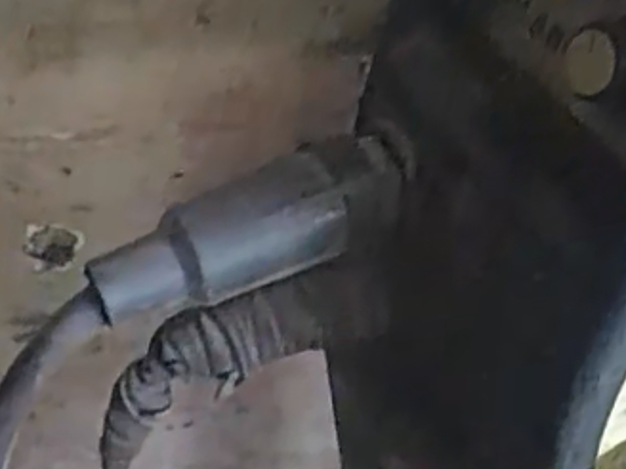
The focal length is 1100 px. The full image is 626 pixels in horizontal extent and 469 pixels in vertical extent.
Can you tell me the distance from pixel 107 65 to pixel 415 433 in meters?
0.28

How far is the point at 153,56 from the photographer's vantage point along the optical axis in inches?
22.43

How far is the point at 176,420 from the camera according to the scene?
0.78 metres

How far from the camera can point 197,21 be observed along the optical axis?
569 mm

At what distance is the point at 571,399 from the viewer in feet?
1.06

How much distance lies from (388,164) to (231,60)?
0.23 meters

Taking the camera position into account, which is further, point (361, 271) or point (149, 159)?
point (149, 159)

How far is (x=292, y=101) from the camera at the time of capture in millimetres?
586

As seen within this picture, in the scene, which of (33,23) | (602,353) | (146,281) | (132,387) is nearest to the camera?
(602,353)

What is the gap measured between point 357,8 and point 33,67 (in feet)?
0.56

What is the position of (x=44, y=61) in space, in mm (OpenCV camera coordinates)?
(-139, -90, 566)

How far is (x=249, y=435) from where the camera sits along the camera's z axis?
2.647 ft

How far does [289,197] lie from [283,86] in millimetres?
241

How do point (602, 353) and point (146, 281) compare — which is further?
point (146, 281)

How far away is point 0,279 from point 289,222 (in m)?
0.37

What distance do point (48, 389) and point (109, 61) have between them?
0.27m

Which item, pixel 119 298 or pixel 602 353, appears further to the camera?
pixel 119 298

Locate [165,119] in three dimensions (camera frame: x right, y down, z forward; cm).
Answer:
(-7.9, -6.2, 58.6)

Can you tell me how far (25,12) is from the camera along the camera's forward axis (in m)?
0.54

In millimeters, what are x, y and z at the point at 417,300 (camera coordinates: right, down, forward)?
(35, 22, 375)

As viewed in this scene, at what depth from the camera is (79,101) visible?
581mm

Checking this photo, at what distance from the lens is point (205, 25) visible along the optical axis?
57.0 centimetres

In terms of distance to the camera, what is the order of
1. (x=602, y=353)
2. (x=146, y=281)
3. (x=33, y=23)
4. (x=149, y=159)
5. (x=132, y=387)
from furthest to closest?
(x=149, y=159), (x=33, y=23), (x=132, y=387), (x=146, y=281), (x=602, y=353)
